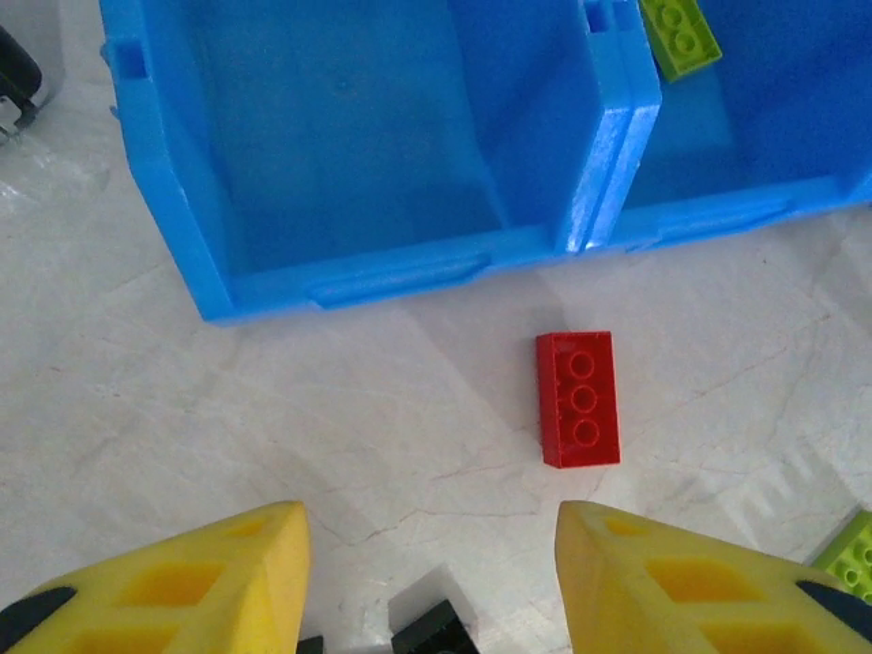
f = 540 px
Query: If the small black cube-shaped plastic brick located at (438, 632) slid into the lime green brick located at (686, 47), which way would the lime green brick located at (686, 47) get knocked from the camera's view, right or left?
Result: right
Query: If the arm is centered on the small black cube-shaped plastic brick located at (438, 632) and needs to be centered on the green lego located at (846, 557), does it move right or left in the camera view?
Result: right
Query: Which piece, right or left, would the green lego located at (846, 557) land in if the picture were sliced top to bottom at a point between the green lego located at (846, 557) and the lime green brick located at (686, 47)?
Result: right
